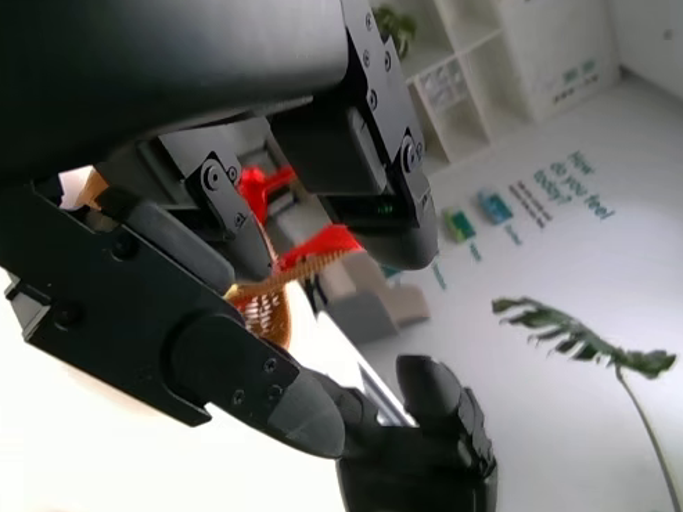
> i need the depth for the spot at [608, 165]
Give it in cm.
350
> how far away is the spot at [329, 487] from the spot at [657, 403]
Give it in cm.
244
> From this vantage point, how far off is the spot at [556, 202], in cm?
353
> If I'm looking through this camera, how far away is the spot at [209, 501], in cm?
40
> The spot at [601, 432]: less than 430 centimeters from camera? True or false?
True.
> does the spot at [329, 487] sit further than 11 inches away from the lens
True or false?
True.
